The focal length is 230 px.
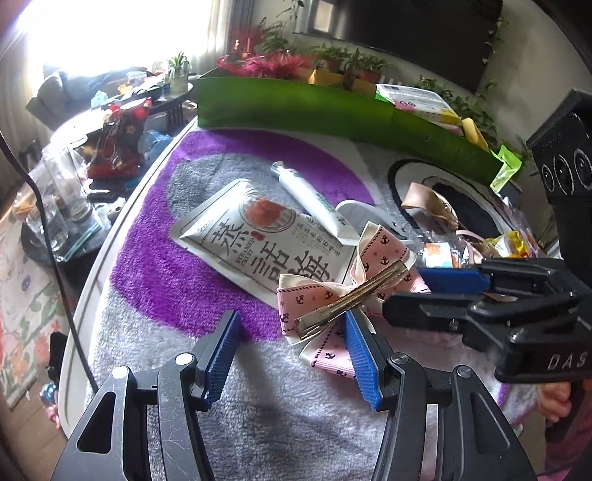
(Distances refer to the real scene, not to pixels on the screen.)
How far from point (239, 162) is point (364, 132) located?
0.624 ft

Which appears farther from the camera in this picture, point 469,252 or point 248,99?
point 248,99

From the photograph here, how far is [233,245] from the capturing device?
137 mm

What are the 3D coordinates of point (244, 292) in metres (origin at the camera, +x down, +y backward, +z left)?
(0.030, -0.131, 0.030)

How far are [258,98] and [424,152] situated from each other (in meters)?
0.27

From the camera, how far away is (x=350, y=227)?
0.509 feet

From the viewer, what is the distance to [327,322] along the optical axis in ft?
0.36

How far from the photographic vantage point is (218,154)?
22.6 cm

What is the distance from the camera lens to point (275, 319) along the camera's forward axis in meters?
0.12

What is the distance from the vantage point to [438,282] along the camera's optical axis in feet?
0.42

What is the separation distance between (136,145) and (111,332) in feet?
1.84

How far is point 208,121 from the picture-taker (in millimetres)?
270

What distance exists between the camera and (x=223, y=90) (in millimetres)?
239

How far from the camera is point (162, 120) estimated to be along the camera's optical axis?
0.64 metres

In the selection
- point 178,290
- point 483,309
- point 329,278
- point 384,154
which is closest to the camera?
point 483,309

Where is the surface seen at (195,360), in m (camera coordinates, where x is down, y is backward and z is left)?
(0.043, -0.070, 0.037)

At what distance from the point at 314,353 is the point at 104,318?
4.98 inches

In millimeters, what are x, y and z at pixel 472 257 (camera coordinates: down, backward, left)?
(12, -159, -155)

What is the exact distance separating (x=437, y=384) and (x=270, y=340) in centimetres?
8.5

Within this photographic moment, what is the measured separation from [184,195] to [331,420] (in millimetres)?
189

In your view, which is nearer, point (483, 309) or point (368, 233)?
point (483, 309)

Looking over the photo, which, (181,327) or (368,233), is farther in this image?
(368,233)

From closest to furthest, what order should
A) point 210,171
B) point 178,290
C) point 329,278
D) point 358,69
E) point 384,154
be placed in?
point 178,290
point 329,278
point 210,171
point 384,154
point 358,69
